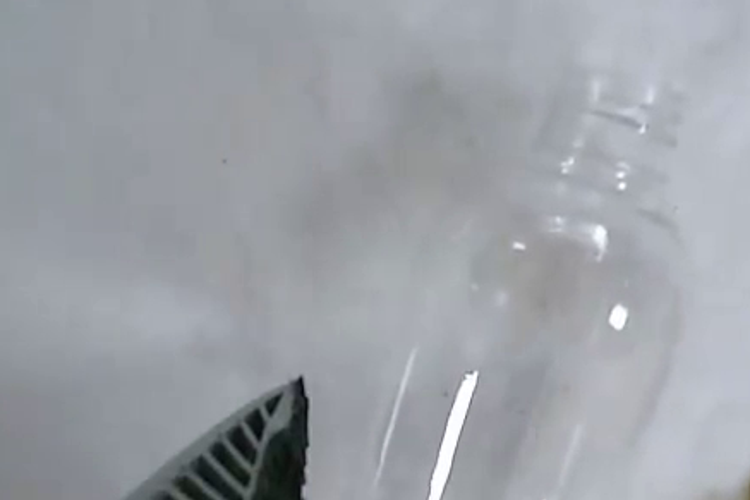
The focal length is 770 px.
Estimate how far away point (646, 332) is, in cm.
13.9
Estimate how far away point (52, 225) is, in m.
0.137
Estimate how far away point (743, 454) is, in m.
0.145
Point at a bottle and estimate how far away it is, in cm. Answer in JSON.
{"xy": [529, 382], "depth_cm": 14.2}
